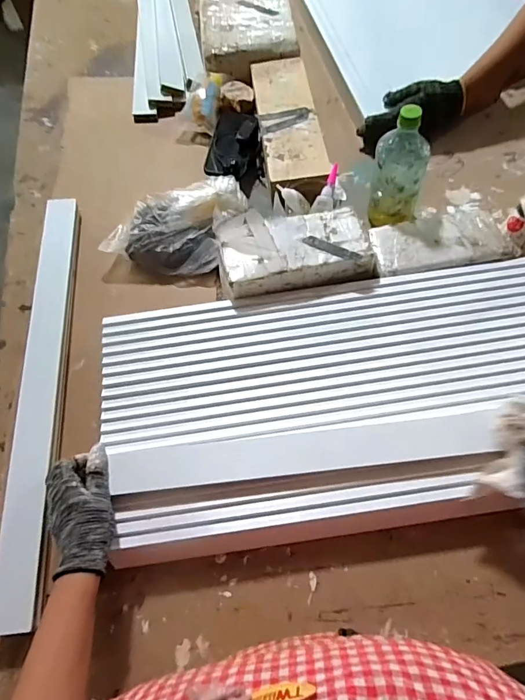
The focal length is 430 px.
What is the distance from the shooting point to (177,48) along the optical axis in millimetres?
1015

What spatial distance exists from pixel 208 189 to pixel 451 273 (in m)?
0.422

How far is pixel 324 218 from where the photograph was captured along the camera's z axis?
68.0 centimetres

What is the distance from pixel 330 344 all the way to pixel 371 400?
10.6cm

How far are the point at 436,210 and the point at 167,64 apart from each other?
68.9cm

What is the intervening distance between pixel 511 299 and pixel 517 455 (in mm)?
266

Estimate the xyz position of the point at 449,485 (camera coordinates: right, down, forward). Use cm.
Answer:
(22.6, 16.3, 52.3)

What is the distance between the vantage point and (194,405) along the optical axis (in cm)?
63.0

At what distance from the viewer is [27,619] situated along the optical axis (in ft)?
1.662

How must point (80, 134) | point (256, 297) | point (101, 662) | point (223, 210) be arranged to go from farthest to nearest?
point (80, 134)
point (223, 210)
point (256, 297)
point (101, 662)

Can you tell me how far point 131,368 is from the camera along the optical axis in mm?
622

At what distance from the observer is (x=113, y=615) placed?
0.521 metres

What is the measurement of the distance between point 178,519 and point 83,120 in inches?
33.90

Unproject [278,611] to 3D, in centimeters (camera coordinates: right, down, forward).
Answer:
(1.9, 30.8, 51.1)

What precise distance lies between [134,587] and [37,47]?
126.0 cm

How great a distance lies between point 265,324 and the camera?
658 mm

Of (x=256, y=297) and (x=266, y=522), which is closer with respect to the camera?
(x=266, y=522)

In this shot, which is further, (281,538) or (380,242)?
(380,242)

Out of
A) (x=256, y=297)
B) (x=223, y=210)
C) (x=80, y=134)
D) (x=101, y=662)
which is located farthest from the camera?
(x=80, y=134)

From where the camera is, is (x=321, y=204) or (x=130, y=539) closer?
(x=130, y=539)

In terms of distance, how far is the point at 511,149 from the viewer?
2.778 feet

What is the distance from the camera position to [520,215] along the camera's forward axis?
0.690 m

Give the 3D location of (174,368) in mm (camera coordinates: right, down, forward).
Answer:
(-130, 27, 637)
